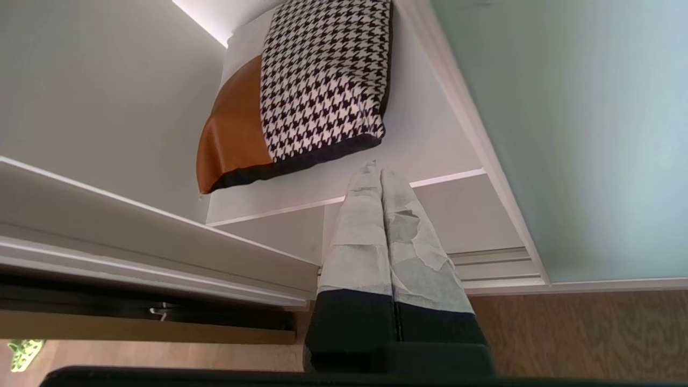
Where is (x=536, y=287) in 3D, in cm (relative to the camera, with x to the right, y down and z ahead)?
(46.2, 22.2, 83.8)

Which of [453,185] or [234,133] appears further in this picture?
[453,185]

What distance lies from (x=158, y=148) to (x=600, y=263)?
0.866m

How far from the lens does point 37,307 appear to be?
0.624 metres

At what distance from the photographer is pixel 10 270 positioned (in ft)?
2.031

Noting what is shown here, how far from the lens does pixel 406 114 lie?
1.906 ft

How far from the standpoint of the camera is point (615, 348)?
0.758 metres

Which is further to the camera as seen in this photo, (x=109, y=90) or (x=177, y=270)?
(x=177, y=270)

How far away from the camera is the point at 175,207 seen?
2.356 feet

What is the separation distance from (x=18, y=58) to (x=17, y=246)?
289mm

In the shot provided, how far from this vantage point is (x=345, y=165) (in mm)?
610

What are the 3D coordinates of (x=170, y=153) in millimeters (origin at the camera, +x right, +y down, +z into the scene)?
(-371, -90, 725)

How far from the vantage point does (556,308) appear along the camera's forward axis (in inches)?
33.19

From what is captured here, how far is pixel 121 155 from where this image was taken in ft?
2.083

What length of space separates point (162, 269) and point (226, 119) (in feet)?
1.105

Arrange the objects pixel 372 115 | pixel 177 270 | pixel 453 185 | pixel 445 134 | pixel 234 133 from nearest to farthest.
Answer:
pixel 372 115 → pixel 445 134 → pixel 234 133 → pixel 177 270 → pixel 453 185

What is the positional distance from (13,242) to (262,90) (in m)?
0.445

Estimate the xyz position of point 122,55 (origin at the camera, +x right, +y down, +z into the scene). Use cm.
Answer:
(-43.4, -27.5, 66.3)

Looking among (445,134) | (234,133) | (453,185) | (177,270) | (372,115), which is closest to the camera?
(372,115)

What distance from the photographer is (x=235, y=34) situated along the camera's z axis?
31.70 inches

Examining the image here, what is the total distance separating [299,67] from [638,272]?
2.442ft

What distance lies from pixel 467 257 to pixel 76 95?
913mm

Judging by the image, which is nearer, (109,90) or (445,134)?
(445,134)
